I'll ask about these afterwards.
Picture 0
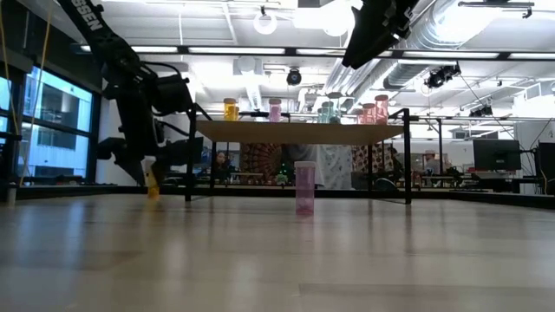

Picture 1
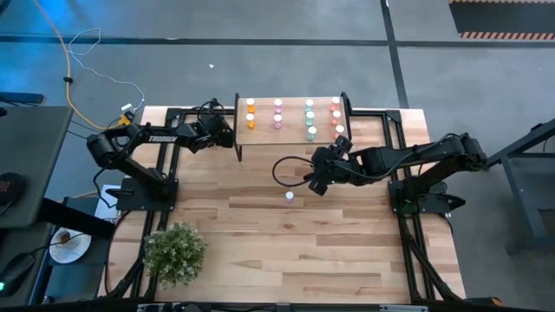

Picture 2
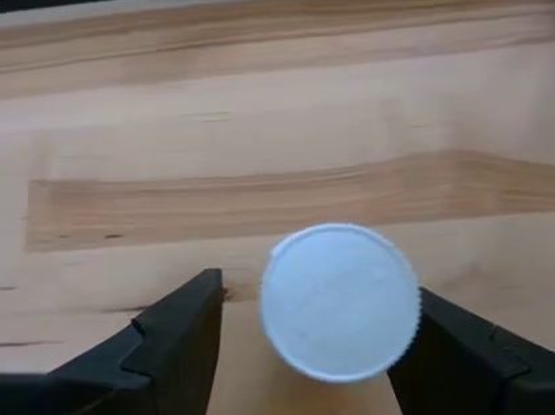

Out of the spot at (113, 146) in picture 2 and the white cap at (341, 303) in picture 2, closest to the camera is the white cap at (341, 303) in picture 2.
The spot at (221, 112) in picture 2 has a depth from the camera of 0.151m.
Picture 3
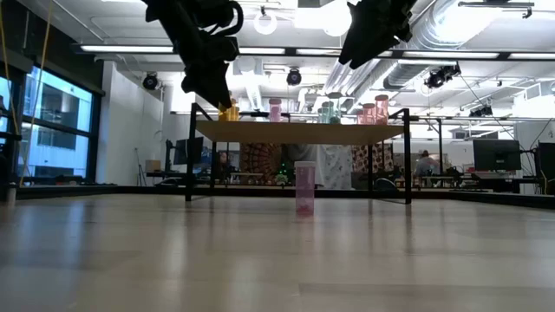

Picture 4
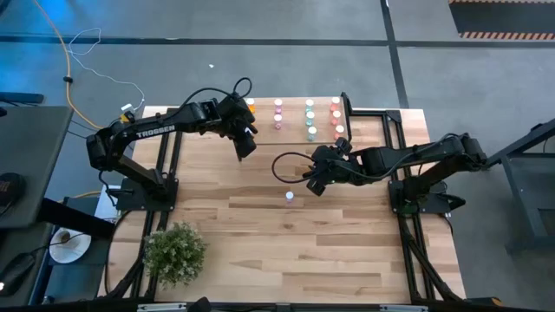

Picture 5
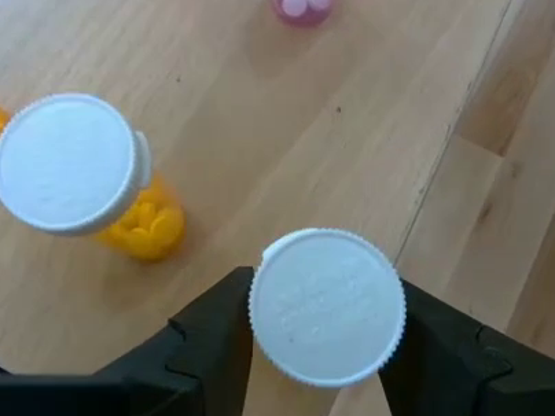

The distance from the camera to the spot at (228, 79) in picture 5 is 0.156m.
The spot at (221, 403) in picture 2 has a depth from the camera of 0.131m.
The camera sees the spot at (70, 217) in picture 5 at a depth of 0.078m.
